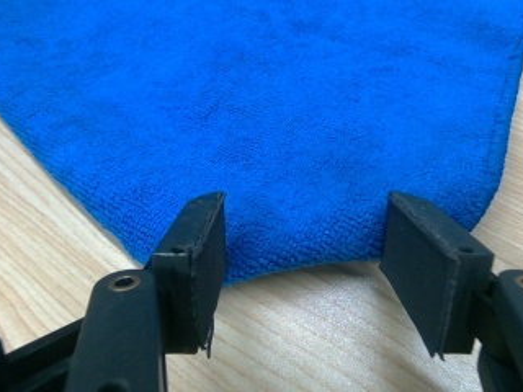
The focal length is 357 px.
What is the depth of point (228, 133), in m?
0.144
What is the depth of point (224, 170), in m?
0.128
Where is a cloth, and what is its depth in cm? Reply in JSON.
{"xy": [255, 107], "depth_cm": 15.3}
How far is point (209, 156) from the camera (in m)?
0.135
